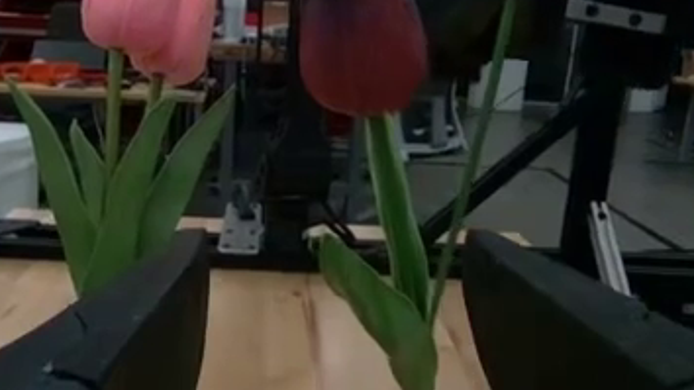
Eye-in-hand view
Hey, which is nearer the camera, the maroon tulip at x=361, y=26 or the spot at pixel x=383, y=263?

The maroon tulip at x=361, y=26

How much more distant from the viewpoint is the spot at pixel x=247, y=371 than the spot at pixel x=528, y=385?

47.2cm

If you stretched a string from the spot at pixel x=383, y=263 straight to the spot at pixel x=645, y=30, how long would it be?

51.3cm

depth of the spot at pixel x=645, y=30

31.2cm

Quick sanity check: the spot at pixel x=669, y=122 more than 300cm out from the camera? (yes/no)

Yes

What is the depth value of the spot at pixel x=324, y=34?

15.3cm

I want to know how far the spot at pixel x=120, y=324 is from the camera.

7.0cm

